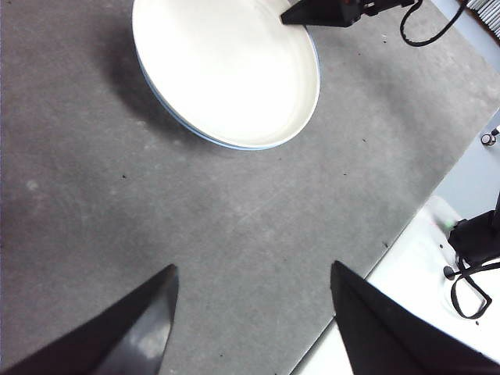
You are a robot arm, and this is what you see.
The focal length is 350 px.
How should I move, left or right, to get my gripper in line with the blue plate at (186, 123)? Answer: left
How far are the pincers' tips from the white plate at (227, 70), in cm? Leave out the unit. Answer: 34.6
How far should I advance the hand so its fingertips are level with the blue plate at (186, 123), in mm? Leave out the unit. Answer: 252
